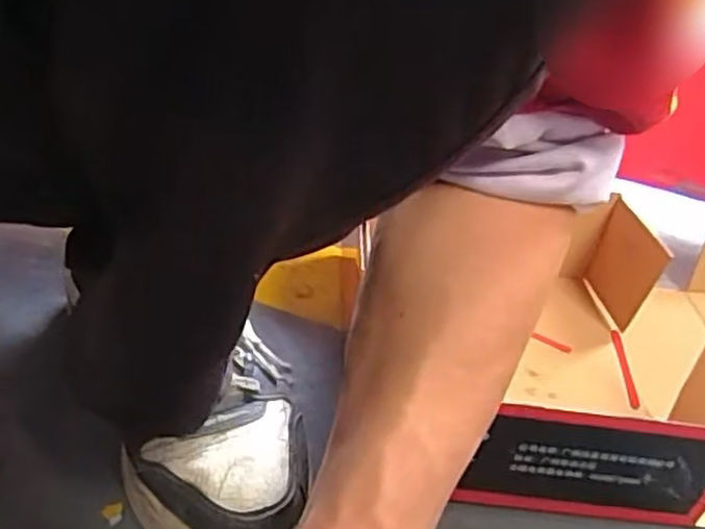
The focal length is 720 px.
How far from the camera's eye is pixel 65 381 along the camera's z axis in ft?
1.515

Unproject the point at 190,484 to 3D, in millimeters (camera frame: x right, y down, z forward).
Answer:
(-86, 116, 369)

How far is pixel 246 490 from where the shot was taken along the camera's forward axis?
1.209ft

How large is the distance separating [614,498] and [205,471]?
0.931 ft

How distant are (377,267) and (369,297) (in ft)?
0.049

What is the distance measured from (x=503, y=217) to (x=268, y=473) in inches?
7.23

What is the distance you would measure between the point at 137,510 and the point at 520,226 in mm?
255

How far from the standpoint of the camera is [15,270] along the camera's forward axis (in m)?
0.574

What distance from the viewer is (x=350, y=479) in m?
0.290

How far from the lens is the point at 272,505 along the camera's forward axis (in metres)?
0.367

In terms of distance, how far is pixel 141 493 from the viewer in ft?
1.271

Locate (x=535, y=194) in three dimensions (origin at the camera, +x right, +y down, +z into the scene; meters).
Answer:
(0.082, -0.031, 0.329)

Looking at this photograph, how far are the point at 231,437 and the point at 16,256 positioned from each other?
31.3 centimetres

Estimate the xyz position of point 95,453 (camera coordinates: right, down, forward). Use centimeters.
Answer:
(-15.8, 11.6, 42.5)

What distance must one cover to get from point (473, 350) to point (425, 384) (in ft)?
0.084

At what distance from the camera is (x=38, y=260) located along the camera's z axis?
582 millimetres

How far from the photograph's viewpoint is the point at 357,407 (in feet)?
1.030

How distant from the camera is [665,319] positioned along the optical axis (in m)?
0.676
